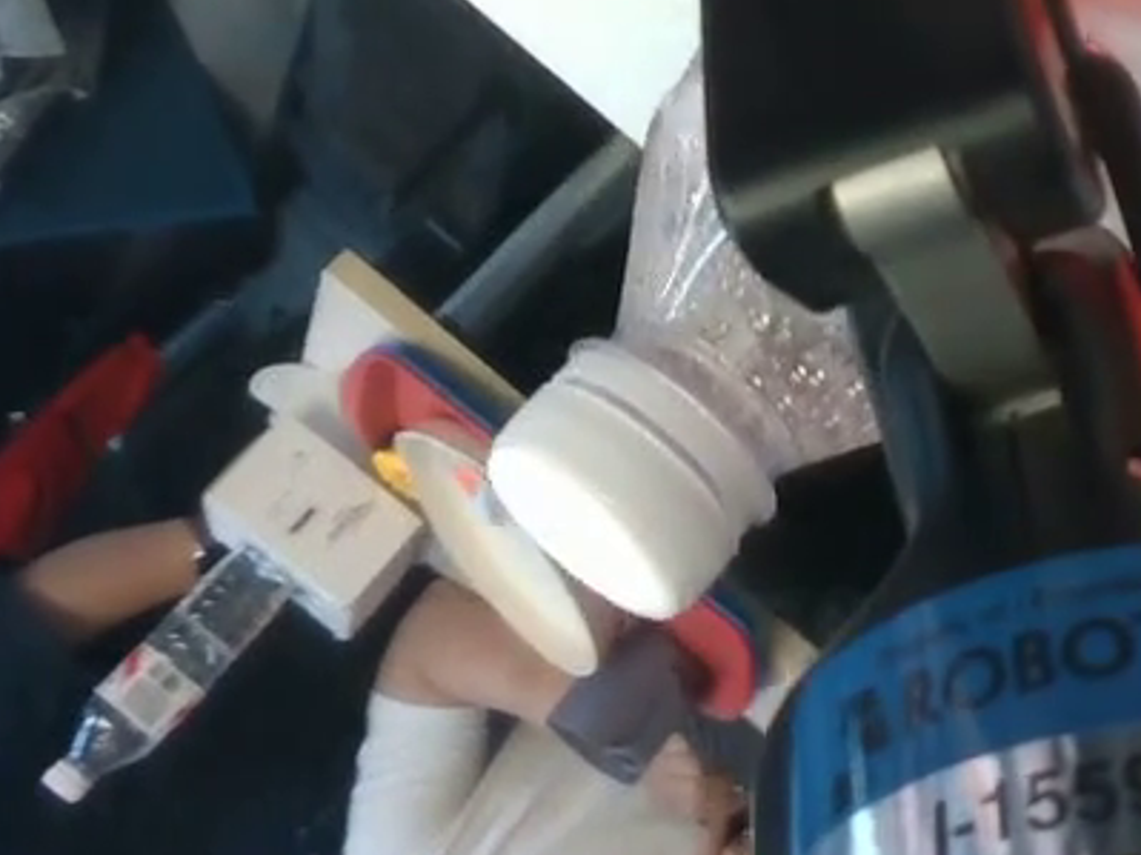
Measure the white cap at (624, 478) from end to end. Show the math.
Actual span ≈ 3.2 cm
Edges: (535, 396), (723, 568)
Apparent span = sqrt((723 - 535)^2 + (568 - 396)^2) = 255 px
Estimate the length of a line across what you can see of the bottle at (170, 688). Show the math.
Actual span ≈ 6.3 cm
Edges: (132, 650), (193, 711)
Apparent span = sqrt((193 - 132)^2 + (711 - 650)^2) = 86 px
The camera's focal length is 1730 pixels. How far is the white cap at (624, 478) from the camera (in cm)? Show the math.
Distance = focal length * actual span / apparent span = 1730 * 3.2 / 255 = 21.7 cm
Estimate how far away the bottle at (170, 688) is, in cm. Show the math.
Distance = focal length * actual span / apparent span = 1730 * 6.3 / 86 = 126.7 cm
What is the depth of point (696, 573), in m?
0.209
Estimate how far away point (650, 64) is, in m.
0.603
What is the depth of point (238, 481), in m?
1.338
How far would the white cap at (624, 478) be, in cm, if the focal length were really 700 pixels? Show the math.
Distance = focal length * actual span / apparent span = 700 * 3.2 / 255 = 8.8 cm
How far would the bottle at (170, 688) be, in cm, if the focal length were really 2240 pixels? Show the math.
Distance = focal length * actual span / apparent span = 2240 * 6.3 / 86 = 164.1 cm
